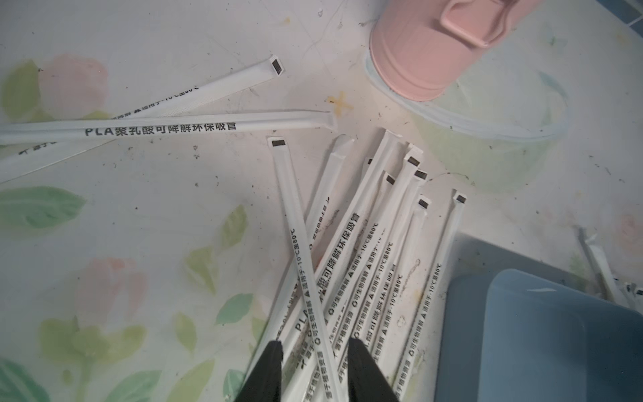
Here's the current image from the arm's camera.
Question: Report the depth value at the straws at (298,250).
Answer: 6.9 in.

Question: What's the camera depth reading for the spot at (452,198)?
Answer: 8.6 in.

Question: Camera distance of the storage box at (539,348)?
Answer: 8.5 in.

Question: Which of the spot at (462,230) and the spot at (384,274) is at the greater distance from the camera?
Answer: The spot at (462,230).

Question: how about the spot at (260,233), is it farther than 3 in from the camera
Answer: Yes.

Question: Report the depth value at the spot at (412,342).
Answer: 7.3 in.

